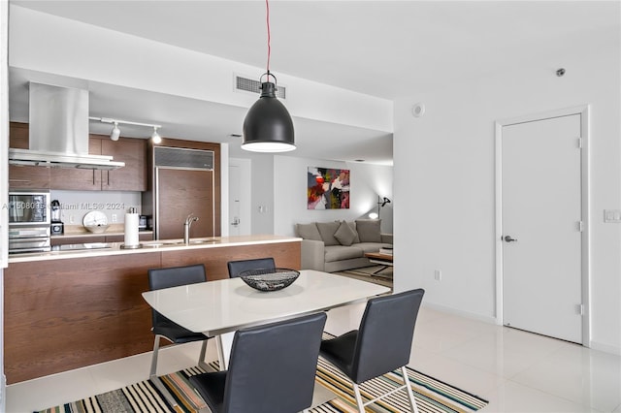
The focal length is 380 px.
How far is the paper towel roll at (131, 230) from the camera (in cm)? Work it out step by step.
Edges: (131, 212), (131, 247)
Actual span ≈ 30.3 cm
Span in pixels = 247 - 212 = 35 px
Depth = focal length · actual span / span in pixels = 380 · 30.3 / 35 = 329.0 cm
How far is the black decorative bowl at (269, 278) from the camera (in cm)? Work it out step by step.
Edges: (239, 277), (300, 273)
Actual span ≈ 38.4 cm
Span in pixels = √((300 - 239)² + (277 - 273)²) = 61 px
Depth = focal length · actual span / span in pixels = 380 · 38.4 / 61 = 239.2 cm
